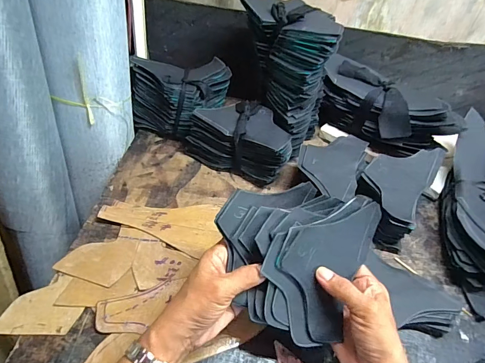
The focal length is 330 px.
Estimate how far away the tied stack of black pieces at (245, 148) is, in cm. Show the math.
Edge pixels: (184, 143), (291, 143)
Real size ≈ 17.2 cm
Size in pixels = 291 − 184 = 107 px
Distance from the camera = focal length × real size / size in pixels = 330 × 17.2 / 107 = 53.0 cm
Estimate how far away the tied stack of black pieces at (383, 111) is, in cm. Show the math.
Edge pixels: (325, 65), (465, 129)
Real size ≈ 25.4 cm
Size in pixels = √((465 − 325)² + (129 − 65)²) = 154 px
Distance from the camera = focal length × real size / size in pixels = 330 × 25.4 / 154 = 54.4 cm
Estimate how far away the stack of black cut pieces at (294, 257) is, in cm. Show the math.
Edge pixels: (214, 222), (378, 222)
Real size ≈ 17.0 cm
Size in pixels = 378 − 214 = 164 px
Distance from the camera = focal length × real size / size in pixels = 330 × 17.0 / 164 = 34.2 cm
